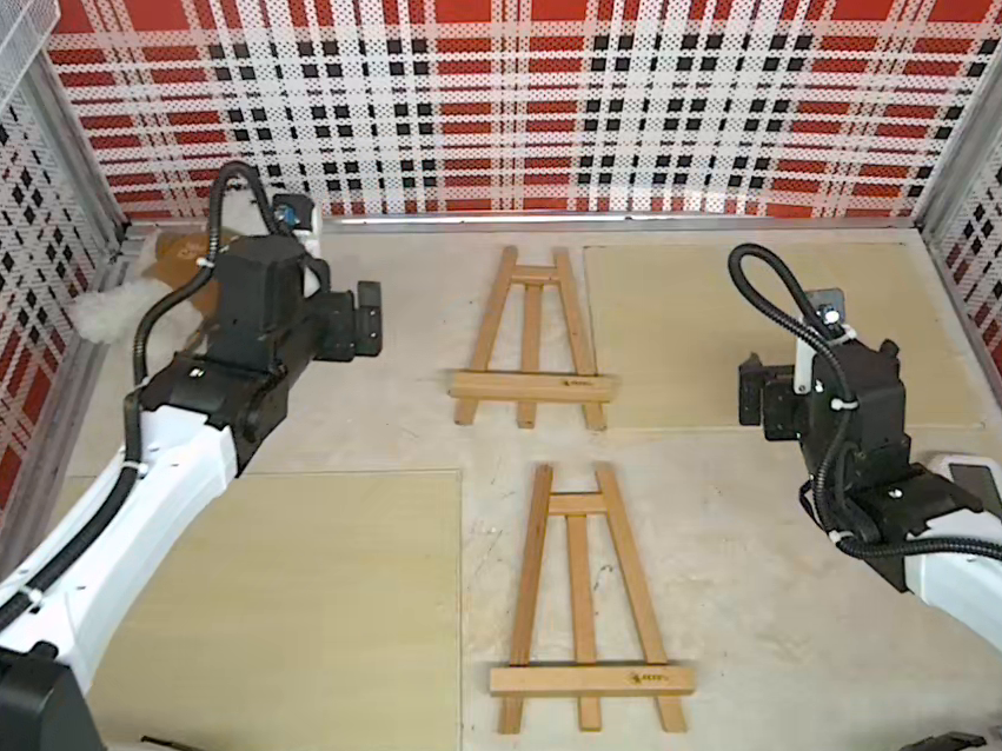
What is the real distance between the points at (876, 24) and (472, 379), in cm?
65.5
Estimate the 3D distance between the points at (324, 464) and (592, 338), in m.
0.372
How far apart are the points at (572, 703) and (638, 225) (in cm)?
71.6
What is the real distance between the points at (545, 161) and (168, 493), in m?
0.832
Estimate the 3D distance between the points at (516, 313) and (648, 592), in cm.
39.9
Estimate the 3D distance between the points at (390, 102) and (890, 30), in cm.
62.9
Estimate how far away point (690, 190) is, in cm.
127.0
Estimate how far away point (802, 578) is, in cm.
89.2
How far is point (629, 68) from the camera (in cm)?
109.8
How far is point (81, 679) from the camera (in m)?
0.443
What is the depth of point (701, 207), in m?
1.282
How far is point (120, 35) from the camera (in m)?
1.040
